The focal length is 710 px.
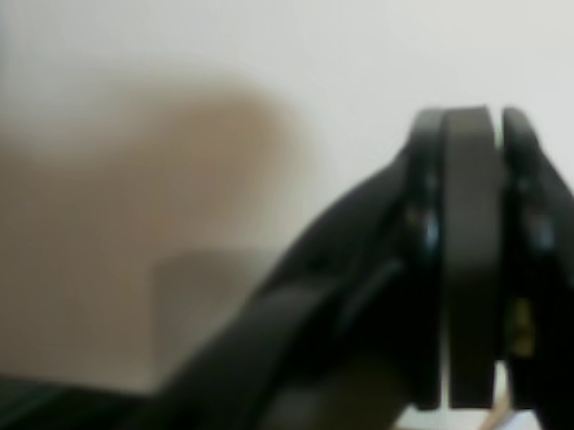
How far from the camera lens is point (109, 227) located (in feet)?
0.755

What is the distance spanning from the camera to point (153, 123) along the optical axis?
218 mm

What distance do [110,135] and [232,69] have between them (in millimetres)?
45

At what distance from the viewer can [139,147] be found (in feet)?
0.727

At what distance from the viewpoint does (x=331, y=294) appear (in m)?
0.082

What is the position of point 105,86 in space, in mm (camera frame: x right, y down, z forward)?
(-50, -38, 223)

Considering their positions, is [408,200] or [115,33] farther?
[115,33]

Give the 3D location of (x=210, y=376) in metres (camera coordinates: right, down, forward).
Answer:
(-0.007, 0.016, 0.073)

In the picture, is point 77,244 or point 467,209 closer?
point 467,209

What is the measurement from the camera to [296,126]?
198 millimetres

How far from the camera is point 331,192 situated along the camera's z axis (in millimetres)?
196

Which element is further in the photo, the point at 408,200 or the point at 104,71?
the point at 104,71

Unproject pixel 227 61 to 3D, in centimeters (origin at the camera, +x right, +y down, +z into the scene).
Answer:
(-1.5, -4.3, 20.4)

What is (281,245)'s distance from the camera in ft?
0.671

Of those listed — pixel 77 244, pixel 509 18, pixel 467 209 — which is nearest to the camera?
pixel 467 209

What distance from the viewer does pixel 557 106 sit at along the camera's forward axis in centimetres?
16.4

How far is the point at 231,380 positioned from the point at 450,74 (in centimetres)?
12.4

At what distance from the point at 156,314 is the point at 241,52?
0.270 feet

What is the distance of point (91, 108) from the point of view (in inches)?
8.93

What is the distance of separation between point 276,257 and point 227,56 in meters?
0.057

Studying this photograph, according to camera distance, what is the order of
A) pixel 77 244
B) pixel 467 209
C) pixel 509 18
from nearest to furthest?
pixel 467 209 < pixel 509 18 < pixel 77 244

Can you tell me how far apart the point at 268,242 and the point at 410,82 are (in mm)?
61

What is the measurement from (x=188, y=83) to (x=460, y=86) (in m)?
0.079
